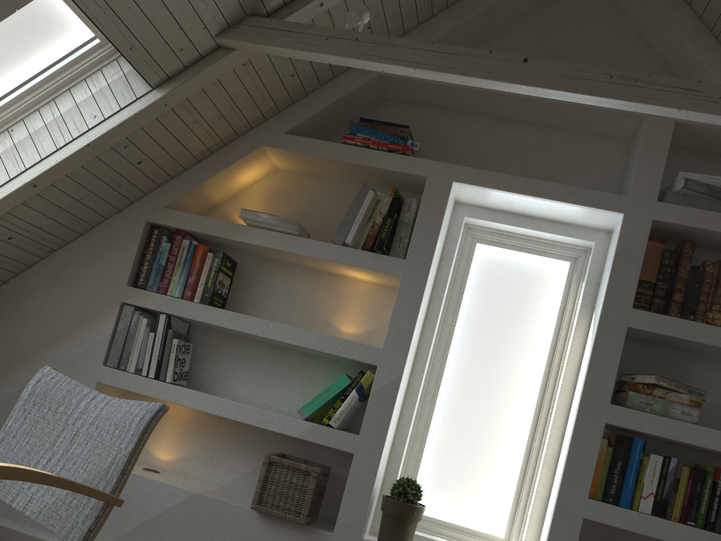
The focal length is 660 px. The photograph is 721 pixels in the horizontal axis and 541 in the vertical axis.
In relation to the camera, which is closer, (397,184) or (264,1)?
(264,1)

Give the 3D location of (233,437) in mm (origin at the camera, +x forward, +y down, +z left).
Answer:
(2559, 657, 501)

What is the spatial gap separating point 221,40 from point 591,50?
145 centimetres

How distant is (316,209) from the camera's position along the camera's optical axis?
2.74 metres

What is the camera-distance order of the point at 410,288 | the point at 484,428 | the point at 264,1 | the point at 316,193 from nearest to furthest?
1. the point at 264,1
2. the point at 410,288
3. the point at 484,428
4. the point at 316,193

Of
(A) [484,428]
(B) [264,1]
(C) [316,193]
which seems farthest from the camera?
(C) [316,193]

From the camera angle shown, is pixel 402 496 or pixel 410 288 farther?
pixel 410 288

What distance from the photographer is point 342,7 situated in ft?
7.65

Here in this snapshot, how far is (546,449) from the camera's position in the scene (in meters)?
2.35

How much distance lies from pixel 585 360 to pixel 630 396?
21 centimetres

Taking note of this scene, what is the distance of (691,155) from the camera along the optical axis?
2536 mm

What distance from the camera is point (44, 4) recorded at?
2061 millimetres

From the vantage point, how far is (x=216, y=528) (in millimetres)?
2278

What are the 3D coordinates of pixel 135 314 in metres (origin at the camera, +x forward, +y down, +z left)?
(2.55, 0.17, 0.87)

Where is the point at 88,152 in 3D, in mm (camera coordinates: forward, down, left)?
(2223, -379, 885)

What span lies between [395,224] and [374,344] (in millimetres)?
466

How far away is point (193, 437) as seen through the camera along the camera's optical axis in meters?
2.59

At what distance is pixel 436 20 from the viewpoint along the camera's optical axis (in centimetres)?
263

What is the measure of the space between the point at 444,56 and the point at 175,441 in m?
1.73

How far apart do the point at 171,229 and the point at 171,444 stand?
2.82ft

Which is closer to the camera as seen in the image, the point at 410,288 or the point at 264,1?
the point at 264,1

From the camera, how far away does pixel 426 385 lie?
8.38 feet

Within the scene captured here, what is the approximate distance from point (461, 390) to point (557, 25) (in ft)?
4.90
